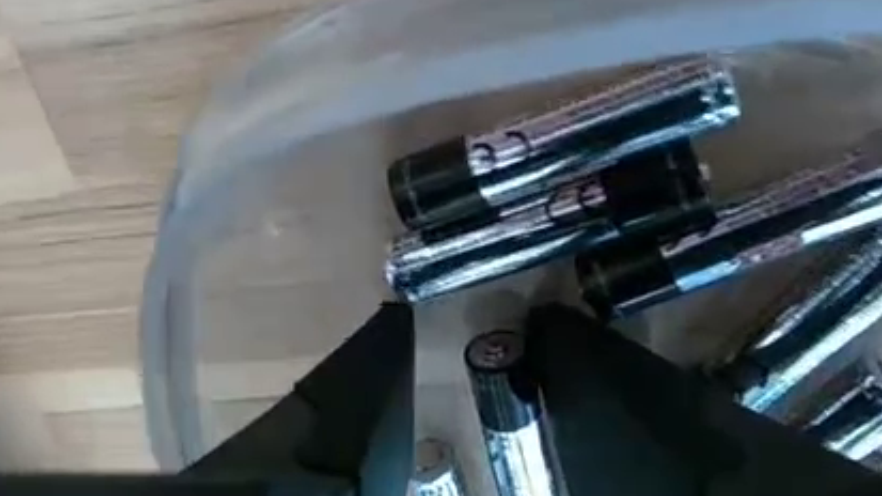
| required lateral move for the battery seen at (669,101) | right |
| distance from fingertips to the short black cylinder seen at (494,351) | 0.9 centimetres |
